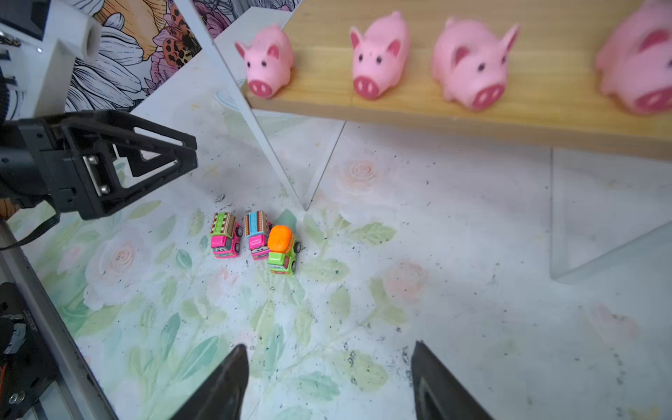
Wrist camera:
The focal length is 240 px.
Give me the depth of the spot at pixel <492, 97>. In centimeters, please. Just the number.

12.2

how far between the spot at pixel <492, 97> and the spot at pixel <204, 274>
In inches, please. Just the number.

13.2

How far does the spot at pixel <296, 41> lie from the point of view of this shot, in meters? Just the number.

0.201

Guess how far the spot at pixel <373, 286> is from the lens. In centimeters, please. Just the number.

26.1

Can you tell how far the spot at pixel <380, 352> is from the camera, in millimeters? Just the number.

233

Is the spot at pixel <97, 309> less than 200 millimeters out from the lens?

no

